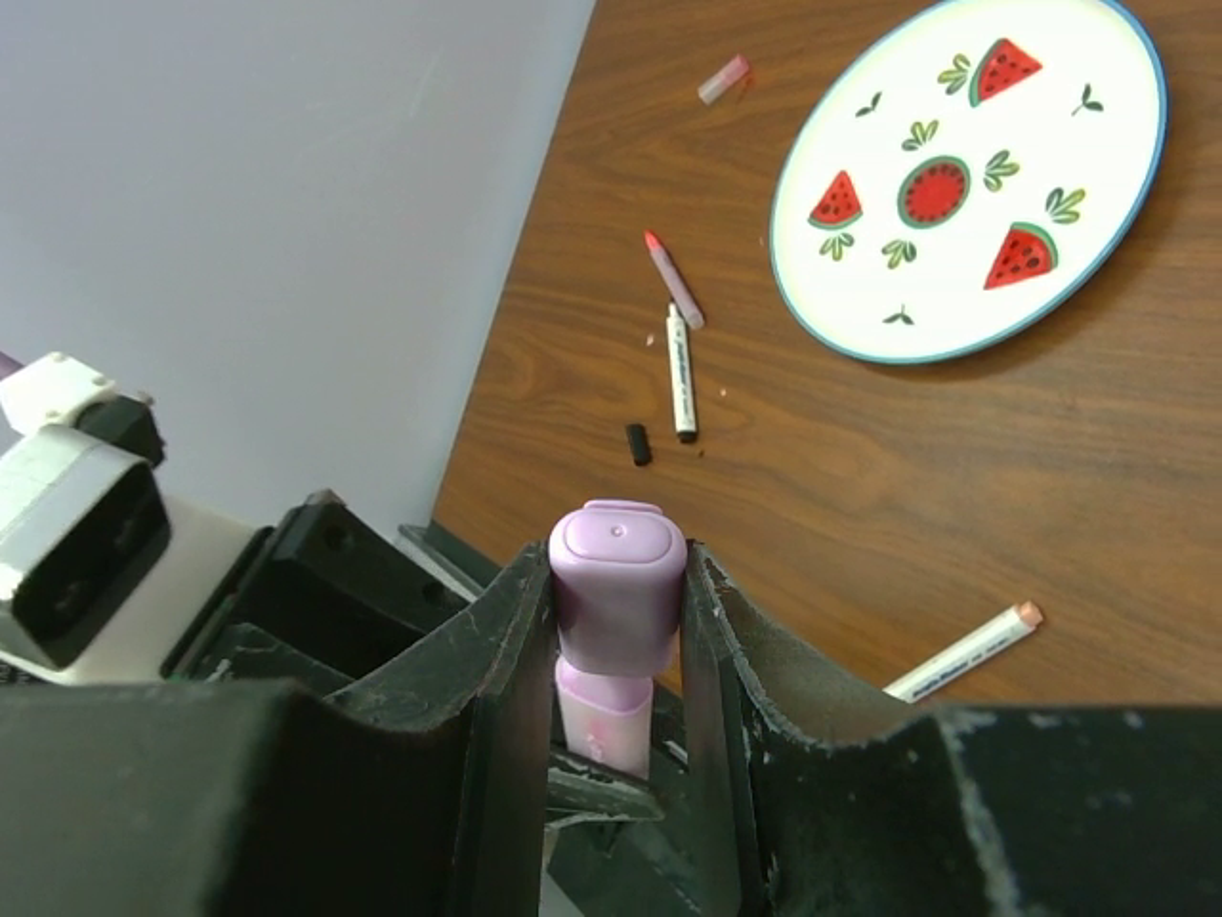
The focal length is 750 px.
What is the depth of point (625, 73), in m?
0.639
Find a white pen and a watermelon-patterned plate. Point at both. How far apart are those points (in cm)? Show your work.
White pen: pixel (1016, 621), depth: about 33.9 cm
Watermelon-patterned plate: pixel (969, 172), depth: about 39.3 cm
Offset in the image plane: about 22.6 cm
Depth offset = 39.3 - 33.9 = 5.4 cm
Distance = sqrt(offset in the image plane^2 + depth offset^2) = sqrt(22.6^2 + 5.4^2) = 23.2 cm
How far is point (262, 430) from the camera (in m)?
0.652
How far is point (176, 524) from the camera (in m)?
0.200
